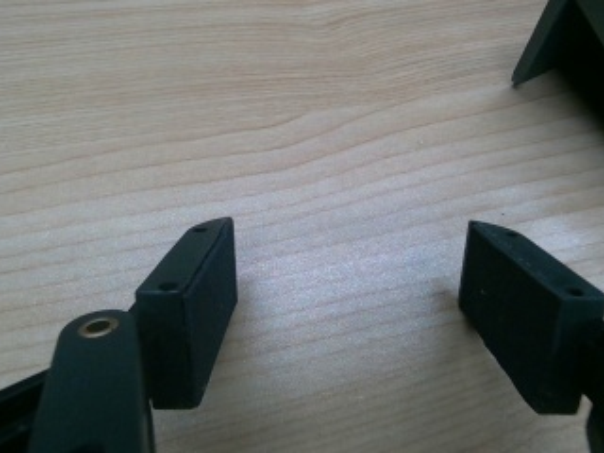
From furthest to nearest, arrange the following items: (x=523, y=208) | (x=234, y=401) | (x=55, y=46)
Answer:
(x=55, y=46), (x=523, y=208), (x=234, y=401)

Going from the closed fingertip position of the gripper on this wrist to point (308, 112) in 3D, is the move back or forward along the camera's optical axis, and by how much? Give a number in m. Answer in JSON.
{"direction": "forward", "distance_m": 0.030}

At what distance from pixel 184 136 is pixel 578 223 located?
0.416 ft

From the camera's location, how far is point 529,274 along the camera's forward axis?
0.070m

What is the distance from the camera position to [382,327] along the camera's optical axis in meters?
0.105

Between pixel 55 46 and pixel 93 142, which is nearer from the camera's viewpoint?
pixel 93 142

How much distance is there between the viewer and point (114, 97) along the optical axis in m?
0.147

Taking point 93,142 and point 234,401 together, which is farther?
point 93,142

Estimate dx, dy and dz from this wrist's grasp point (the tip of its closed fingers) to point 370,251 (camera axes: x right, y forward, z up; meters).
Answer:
(0.008, 0.003, 0.000)

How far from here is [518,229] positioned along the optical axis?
0.119 m

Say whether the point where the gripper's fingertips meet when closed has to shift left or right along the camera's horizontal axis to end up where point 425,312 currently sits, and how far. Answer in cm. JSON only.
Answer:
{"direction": "right", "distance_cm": 2.1}

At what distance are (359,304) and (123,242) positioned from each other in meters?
0.069

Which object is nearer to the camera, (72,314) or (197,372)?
(197,372)

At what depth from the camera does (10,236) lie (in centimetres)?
11.9

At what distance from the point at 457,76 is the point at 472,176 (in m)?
0.046

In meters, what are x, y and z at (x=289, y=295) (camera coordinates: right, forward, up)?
(-0.003, 0.110, -0.018)

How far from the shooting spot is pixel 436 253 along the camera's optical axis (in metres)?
0.116

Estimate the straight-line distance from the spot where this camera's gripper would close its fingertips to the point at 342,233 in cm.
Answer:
0.8

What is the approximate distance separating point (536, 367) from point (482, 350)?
35mm

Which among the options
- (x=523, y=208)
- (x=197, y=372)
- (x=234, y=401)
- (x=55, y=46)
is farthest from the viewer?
(x=55, y=46)

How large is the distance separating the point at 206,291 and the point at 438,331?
0.062 metres

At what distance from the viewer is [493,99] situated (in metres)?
0.146

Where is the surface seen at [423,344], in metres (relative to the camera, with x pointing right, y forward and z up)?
(0.031, 0.103, -0.030)

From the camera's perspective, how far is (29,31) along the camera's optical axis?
0.545 ft

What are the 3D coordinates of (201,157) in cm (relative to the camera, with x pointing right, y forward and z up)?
(-3.3, 13.3, 2.2)

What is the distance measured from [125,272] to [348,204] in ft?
0.218

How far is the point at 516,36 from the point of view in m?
0.163
